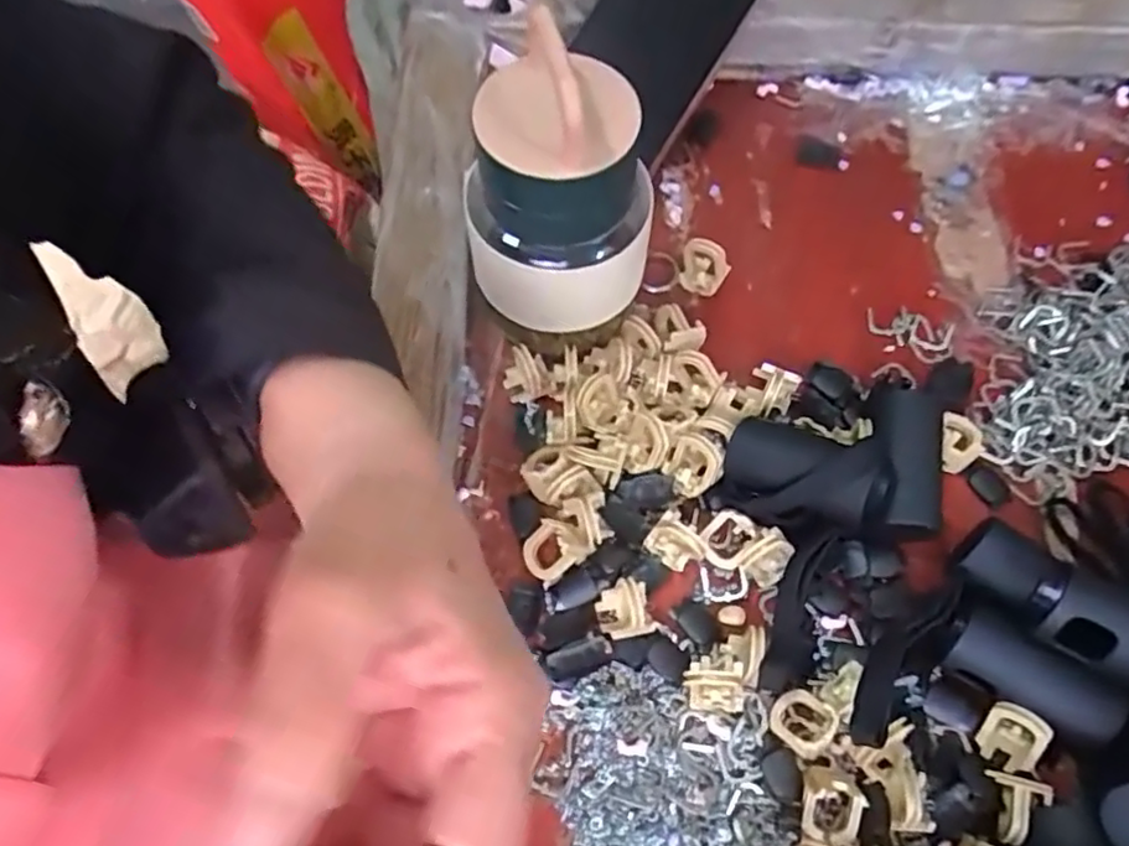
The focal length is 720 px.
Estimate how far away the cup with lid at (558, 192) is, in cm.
29.3
